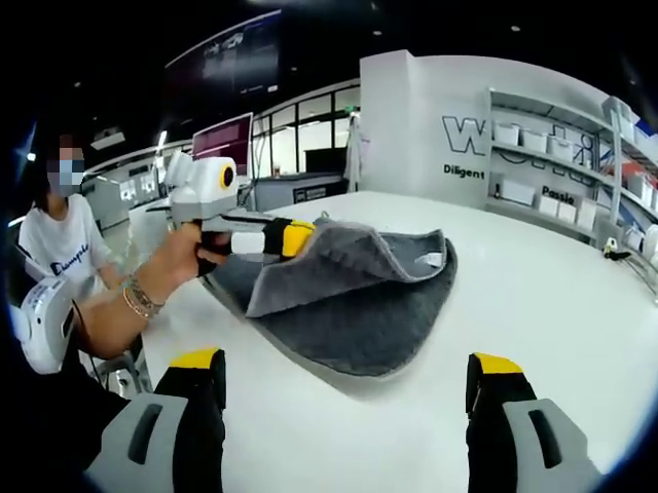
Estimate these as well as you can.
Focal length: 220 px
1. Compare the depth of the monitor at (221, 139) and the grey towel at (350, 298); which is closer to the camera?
grey towel
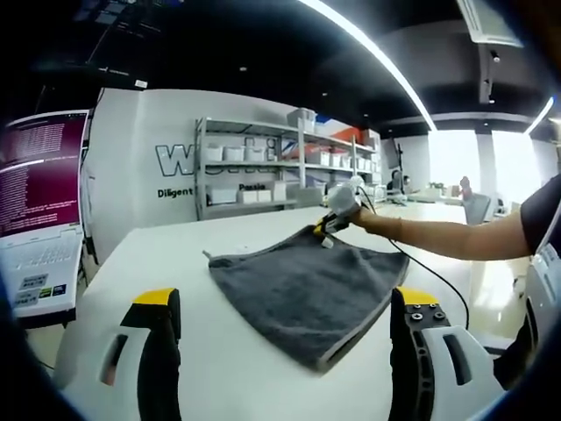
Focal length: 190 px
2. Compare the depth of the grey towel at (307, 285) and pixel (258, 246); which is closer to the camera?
grey towel at (307, 285)
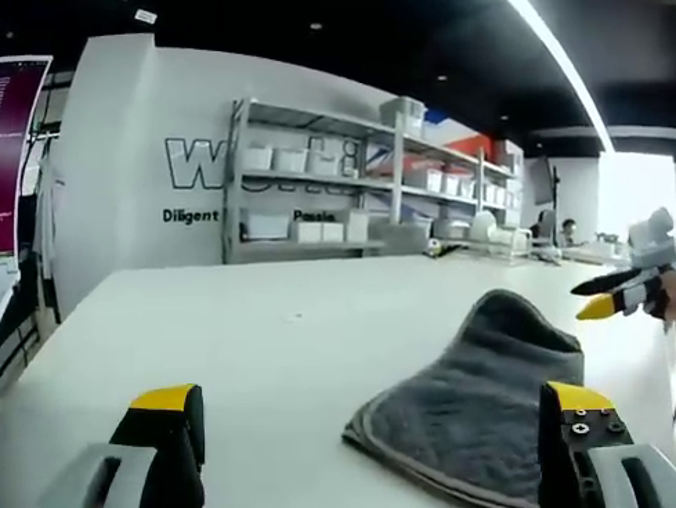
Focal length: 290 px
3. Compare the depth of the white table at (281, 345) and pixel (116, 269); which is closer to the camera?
white table at (281, 345)
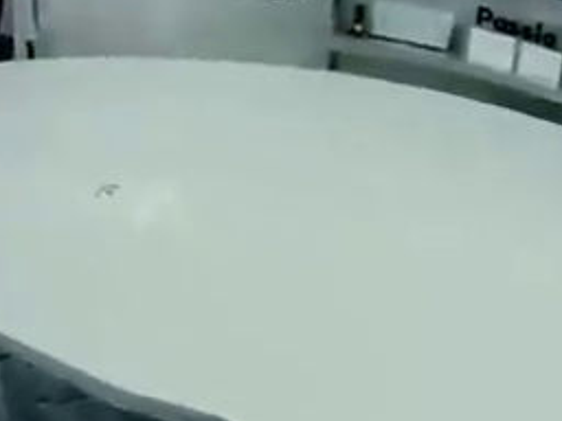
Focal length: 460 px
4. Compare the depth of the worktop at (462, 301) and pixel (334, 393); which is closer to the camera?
pixel (334, 393)
